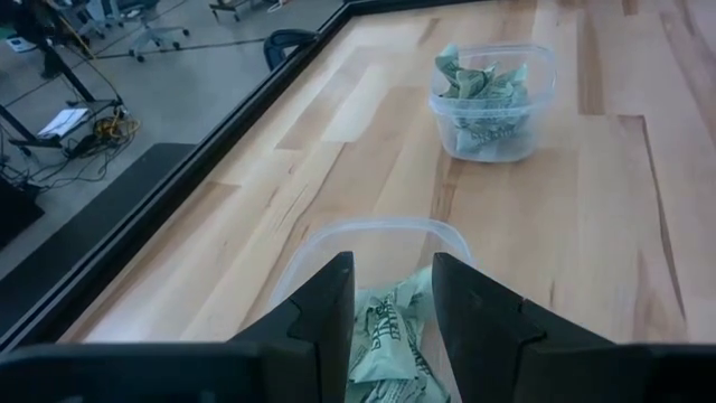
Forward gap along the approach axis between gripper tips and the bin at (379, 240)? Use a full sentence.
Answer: The bin at (379, 240) lies ahead of the gripper tips, along the gripper axis, by 12.6 cm.
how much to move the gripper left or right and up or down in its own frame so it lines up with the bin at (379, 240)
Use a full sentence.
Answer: To center the bin at (379, 240) on the tool axis, the gripper moves 0.2 cm right and 5.1 cm down.
